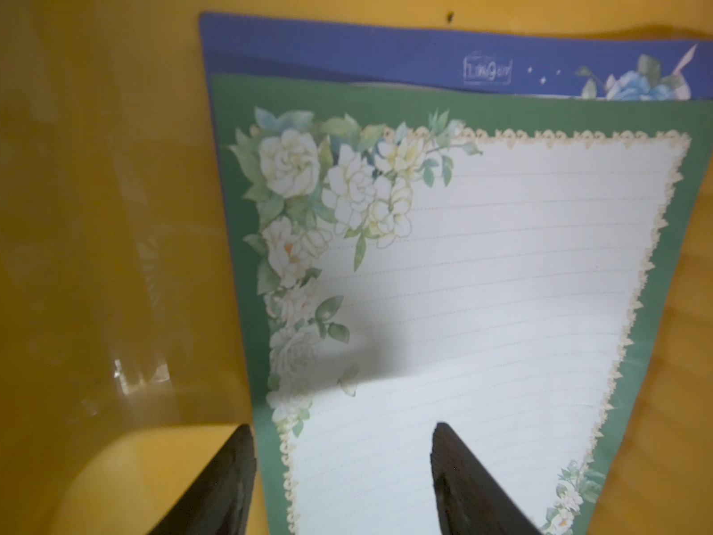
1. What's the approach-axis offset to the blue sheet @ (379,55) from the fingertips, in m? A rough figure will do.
0.03m more.
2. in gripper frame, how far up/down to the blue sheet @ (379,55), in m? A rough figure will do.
Shift 0.10m up.
